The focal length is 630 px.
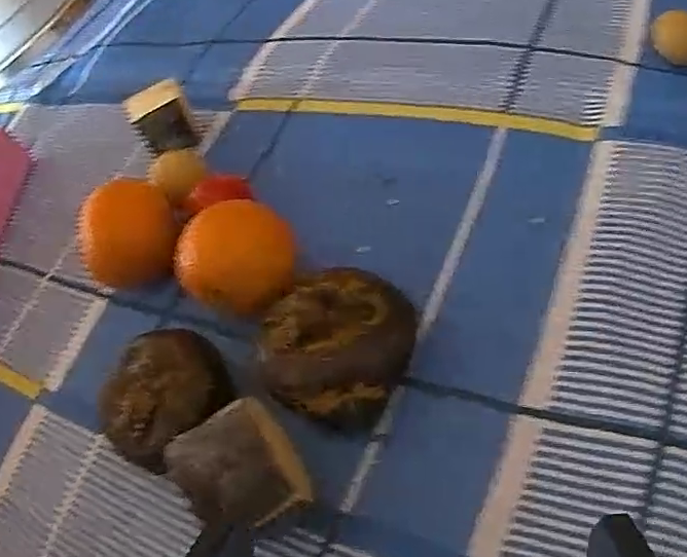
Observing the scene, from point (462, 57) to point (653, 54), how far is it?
82mm

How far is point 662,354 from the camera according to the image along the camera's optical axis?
0.525ft

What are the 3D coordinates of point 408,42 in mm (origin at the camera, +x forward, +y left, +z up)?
(279, -28, 110)

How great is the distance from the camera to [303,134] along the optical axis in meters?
0.263

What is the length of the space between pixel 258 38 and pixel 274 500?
9.95 inches

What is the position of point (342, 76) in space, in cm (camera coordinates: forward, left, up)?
(27.7, 0.2, 9.2)

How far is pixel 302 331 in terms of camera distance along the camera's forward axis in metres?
0.174

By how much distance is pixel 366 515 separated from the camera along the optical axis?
16.3 cm

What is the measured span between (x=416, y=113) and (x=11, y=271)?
20.0cm

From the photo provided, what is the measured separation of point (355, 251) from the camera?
0.219 metres

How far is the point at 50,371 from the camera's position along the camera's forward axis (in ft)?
0.766

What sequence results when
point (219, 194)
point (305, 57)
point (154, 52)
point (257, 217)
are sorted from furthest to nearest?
point (154, 52), point (305, 57), point (219, 194), point (257, 217)

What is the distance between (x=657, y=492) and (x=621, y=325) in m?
0.051

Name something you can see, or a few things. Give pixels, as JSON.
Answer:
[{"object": "small red fruit", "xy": [219, 191]}]

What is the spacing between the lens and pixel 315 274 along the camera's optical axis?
18.8 cm

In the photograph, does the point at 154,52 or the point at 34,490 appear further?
the point at 154,52

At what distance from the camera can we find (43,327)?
0.249 metres

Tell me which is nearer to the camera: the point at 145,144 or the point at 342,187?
the point at 342,187
